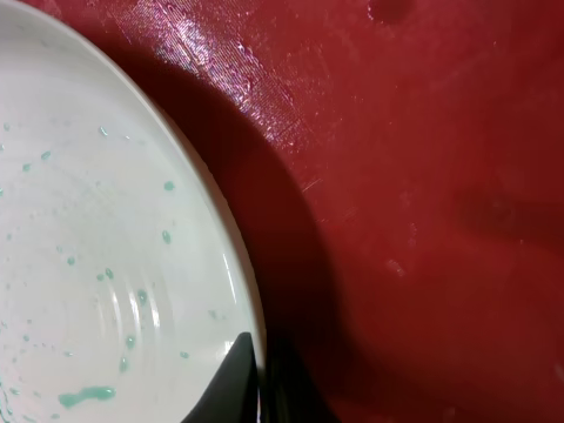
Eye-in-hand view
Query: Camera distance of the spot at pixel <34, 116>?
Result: About 112mm.
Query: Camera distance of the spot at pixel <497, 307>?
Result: About 80mm.
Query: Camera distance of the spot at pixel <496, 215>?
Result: About 77mm.
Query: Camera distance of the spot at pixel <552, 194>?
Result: About 74mm.
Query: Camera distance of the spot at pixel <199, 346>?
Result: About 105mm.
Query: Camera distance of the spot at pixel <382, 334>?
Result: About 89mm.
